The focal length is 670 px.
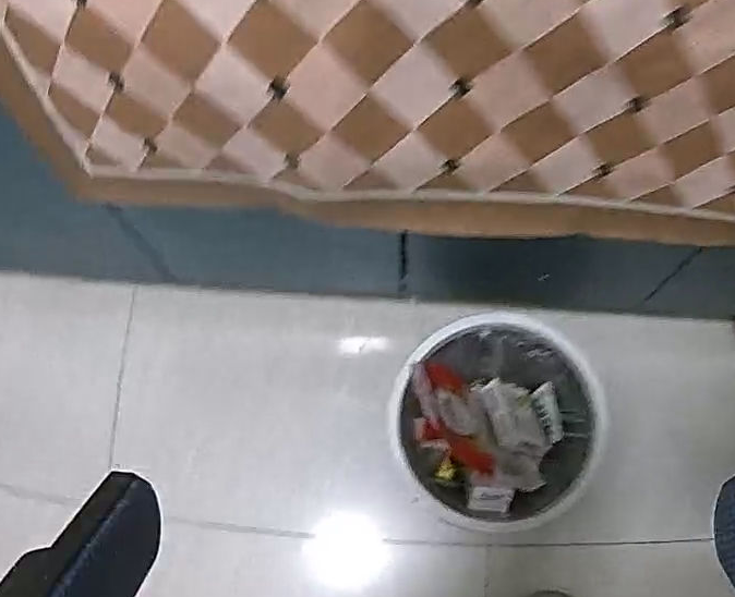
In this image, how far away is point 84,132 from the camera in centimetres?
49.5

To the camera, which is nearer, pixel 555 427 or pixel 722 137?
pixel 722 137

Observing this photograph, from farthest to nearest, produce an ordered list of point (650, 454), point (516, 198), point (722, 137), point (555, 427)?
point (650, 454), point (555, 427), point (516, 198), point (722, 137)

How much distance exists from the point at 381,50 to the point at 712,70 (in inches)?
8.36

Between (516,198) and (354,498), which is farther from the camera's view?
(354,498)

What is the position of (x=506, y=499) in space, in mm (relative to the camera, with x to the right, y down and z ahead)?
(159, 236, 741)

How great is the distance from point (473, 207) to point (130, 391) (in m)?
0.704

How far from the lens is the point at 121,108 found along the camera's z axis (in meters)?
0.459

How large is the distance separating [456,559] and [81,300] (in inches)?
29.18

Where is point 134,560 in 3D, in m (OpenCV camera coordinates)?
(-0.042, 0.047, 0.108)

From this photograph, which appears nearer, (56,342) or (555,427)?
(555,427)

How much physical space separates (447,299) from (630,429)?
354 millimetres

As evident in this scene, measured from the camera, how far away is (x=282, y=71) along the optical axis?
16.24 inches

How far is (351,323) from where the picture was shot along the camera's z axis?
1.037 metres

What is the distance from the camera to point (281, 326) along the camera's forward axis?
104.2cm

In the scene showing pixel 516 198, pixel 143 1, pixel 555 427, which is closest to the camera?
pixel 143 1

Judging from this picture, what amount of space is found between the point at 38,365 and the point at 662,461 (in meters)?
1.038

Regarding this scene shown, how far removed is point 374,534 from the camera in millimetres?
940

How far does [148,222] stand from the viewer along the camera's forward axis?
2.575ft

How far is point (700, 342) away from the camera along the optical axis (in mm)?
997

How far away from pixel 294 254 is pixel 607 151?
19.53 inches

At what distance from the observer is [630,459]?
0.950 m

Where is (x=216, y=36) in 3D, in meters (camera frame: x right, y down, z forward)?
(-0.097, -0.162, 0.387)
